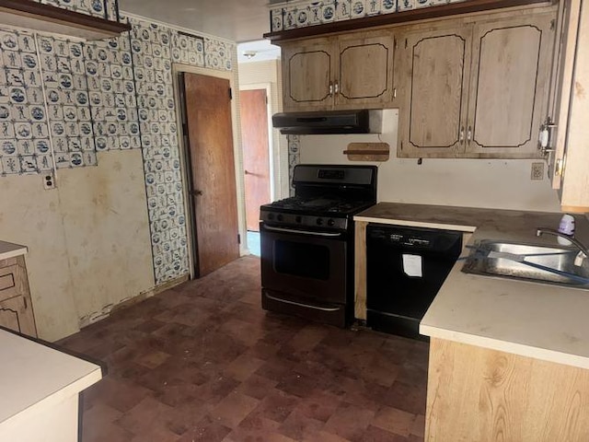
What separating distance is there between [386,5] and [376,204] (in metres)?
1.46

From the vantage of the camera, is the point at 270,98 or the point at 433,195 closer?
the point at 433,195

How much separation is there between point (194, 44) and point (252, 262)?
7.73 ft

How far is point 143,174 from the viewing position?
3561 millimetres

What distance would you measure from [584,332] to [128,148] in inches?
130

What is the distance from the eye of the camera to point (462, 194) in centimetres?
306

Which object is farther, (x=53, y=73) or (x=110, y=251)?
(x=110, y=251)

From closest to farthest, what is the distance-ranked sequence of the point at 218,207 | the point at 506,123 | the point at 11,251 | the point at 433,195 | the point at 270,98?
the point at 11,251 → the point at 506,123 → the point at 433,195 → the point at 218,207 → the point at 270,98

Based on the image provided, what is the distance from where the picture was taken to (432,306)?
1374 millimetres

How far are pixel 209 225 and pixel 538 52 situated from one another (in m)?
3.17

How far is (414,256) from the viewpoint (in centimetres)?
271

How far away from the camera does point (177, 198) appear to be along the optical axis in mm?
3941

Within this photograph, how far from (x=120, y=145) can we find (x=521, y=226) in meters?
3.00

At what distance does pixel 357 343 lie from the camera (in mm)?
2871

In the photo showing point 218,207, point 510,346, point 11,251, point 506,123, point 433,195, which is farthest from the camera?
point 218,207

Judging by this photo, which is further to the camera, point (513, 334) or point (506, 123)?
point (506, 123)

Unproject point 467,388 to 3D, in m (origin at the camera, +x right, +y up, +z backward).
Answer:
(0.55, -0.53, -1.29)

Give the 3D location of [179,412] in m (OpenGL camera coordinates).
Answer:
(-0.62, -1.04, -2.21)

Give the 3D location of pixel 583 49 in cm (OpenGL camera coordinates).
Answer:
(84, 50, -118)

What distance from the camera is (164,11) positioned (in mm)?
3279

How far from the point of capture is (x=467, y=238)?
2523 millimetres

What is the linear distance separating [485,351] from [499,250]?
97 centimetres

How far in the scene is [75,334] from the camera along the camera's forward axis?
3.08 metres
